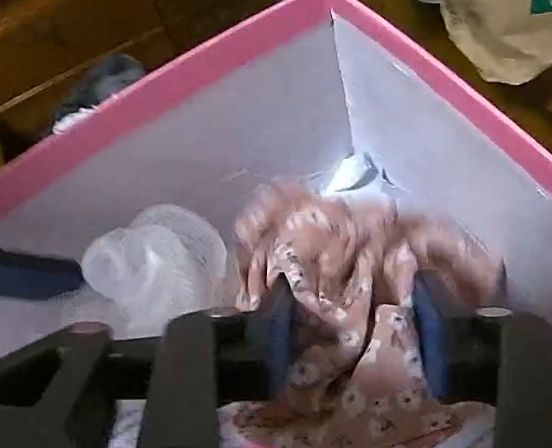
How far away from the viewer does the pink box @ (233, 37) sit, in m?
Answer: Around 0.188 m.
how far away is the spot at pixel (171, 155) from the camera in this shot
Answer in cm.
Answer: Around 21.0 cm.
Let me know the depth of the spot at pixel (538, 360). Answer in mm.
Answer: Maybe 81 mm.
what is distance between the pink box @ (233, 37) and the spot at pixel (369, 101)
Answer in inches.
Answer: I get 2.3 in.
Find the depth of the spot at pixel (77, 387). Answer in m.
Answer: About 0.078 m.
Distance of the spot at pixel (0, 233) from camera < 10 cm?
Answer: No.
